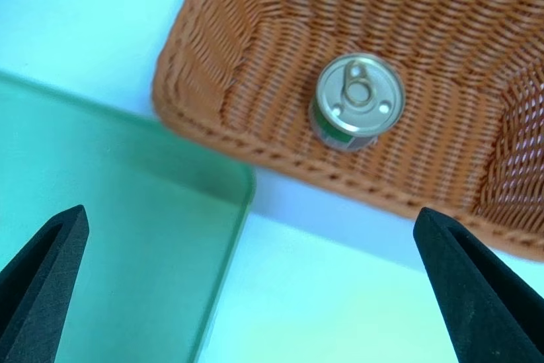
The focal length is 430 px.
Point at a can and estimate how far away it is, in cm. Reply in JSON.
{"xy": [359, 93], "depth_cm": 31.7}
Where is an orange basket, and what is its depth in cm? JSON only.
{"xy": [495, 154], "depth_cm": 34.7}
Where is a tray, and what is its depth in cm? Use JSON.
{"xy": [45, 153], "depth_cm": 35.2}
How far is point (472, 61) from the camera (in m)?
0.343
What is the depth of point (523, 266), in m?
0.342
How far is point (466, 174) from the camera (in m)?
0.344
